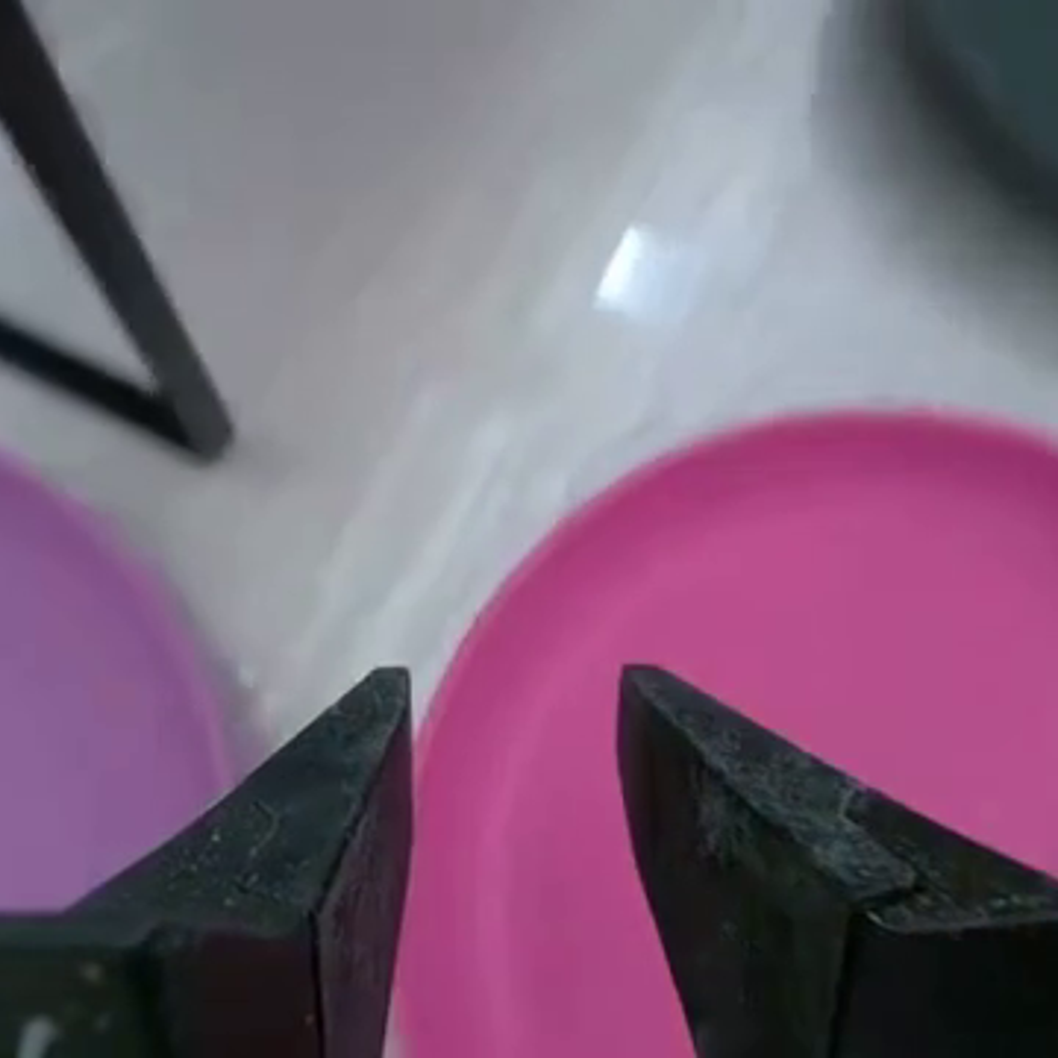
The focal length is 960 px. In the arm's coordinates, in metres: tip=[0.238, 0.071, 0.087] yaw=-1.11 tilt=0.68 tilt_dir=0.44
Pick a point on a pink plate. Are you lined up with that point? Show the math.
Pink plate: at (974, 615)
Going straight down, the gripper lands at: (486, 781)
Gap right in the image: about 0.116 m
Gap up in the image: about 0.038 m
Image right, in the arm's axes = (cos(yaw), sin(yaw)) = (cos(-1.11), sin(-1.11)) = (0.445, -0.896)
Image up, in the arm's axes = (-sin(yaw), cos(yaw)) = (0.896, 0.445)
Move = gap right * image right + gap up * image up = 0.116 * (0.445, -0.896) + 0.038 * (0.896, 0.445) = (0.086, -0.087) m
Target = tip + move = (0.238, 0.071) + (0.086, -0.087) = (0.324, -0.016) m
Distance to move = sqrt(0.086^2 + (-0.087)^2) = 0.122 m
Lined up (within 0.02 m)? 0.122 >= 0.02, so no
